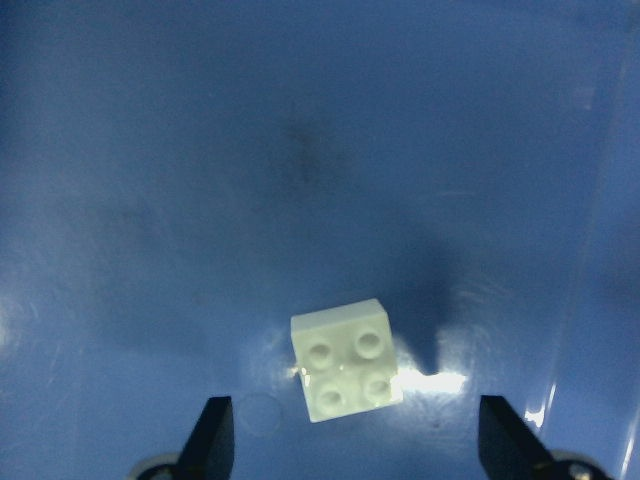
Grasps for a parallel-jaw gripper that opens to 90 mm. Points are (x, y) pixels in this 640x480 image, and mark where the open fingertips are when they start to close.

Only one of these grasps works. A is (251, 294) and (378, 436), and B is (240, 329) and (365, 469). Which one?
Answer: A

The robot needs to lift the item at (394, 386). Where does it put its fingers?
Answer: [[269, 367], [417, 335]]

